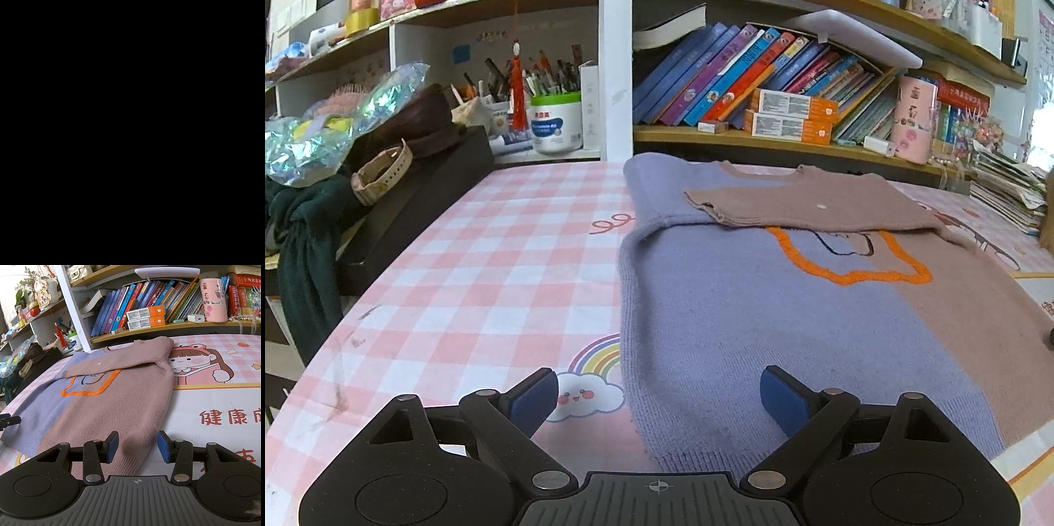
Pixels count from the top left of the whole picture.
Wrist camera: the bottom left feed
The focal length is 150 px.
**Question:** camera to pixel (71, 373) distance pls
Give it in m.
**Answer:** It's roughly 0.399 m from the lens.

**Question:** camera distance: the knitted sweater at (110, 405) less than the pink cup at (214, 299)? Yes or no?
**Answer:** yes

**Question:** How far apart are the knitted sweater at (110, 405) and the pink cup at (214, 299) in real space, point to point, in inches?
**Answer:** roughly 18.4 in

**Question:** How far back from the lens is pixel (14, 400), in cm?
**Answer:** I'd say 46.4 cm.

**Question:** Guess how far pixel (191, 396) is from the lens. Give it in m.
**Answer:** The camera is 0.209 m from pixel (191, 396).

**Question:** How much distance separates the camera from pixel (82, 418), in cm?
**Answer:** About 23.0 cm.

